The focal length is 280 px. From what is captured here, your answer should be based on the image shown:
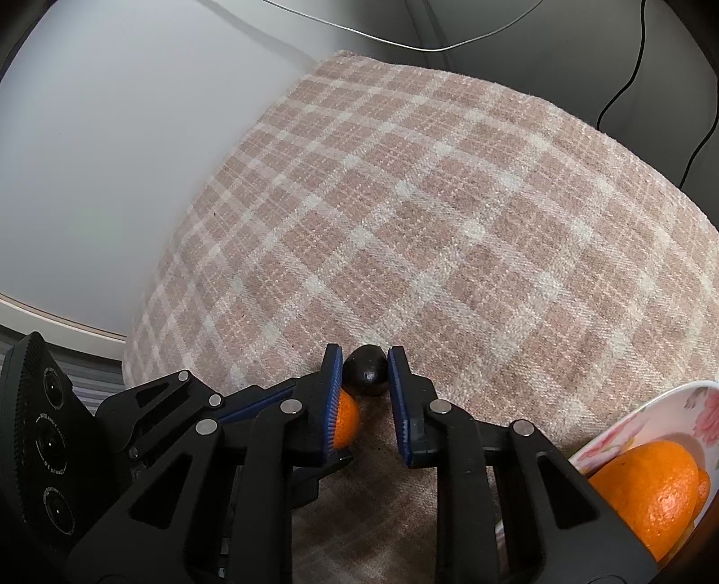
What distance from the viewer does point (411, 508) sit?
0.099 meters

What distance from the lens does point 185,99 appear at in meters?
0.183

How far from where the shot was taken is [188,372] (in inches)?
5.09

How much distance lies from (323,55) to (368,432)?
369 mm

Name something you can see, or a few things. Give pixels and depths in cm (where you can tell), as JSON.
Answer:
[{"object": "floral bowl", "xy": [652, 404]}, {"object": "orange", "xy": [347, 422], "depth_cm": 10.8}, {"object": "small dark round fruit", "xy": [365, 371], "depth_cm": 11.6}]

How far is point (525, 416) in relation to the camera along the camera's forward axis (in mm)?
97

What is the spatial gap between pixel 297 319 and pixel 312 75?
0.865ft

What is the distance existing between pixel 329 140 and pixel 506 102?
0.137 meters

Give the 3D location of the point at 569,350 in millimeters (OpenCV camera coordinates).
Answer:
(94, 30, 97)

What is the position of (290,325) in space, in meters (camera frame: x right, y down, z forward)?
(-0.041, 0.024, 0.156)

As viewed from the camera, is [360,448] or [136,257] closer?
[360,448]

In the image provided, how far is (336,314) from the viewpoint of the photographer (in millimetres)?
147

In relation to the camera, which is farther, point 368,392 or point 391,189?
point 391,189

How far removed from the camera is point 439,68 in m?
0.324

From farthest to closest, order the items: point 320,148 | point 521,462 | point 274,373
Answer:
point 320,148 > point 274,373 > point 521,462

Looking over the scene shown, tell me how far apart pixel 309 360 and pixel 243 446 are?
8.1 cm

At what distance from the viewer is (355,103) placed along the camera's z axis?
19.9cm

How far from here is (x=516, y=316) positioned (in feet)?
0.367
